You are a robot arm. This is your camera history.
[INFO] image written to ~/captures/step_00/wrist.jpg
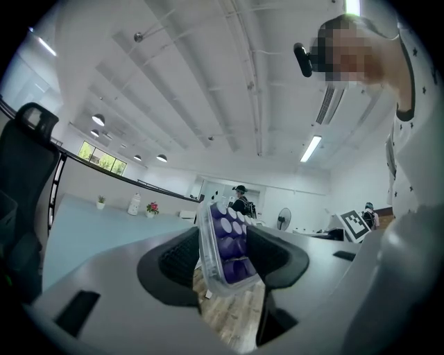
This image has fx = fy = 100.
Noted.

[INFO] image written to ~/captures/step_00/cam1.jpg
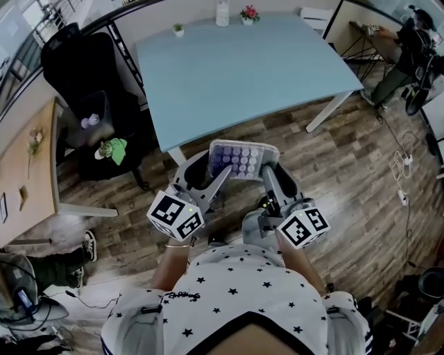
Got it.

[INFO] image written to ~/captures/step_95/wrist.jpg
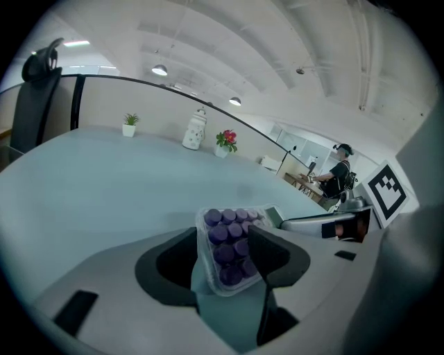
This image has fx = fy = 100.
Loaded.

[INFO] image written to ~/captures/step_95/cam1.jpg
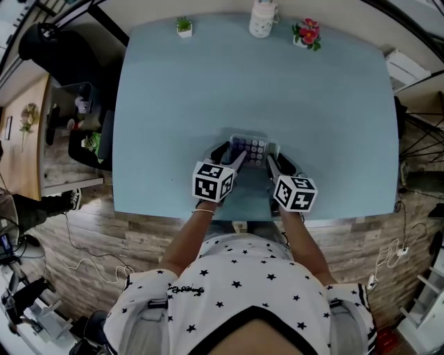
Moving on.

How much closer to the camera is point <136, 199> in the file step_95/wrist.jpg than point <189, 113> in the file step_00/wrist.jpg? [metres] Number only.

3.14

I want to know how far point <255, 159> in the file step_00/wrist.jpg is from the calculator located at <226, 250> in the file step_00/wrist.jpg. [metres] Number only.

4.37

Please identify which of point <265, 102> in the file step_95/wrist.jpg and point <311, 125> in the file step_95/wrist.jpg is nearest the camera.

point <311, 125> in the file step_95/wrist.jpg

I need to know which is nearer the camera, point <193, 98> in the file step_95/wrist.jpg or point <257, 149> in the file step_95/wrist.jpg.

point <193, 98> in the file step_95/wrist.jpg

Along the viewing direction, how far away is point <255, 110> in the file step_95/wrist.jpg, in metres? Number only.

4.19

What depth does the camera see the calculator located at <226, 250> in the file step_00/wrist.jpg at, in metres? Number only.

0.08

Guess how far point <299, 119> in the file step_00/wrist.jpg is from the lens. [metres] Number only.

2.16

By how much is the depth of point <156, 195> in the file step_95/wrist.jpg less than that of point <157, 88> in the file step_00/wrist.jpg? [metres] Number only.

2.07

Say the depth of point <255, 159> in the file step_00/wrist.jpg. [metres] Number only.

4.17

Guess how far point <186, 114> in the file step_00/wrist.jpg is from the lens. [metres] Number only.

3.38

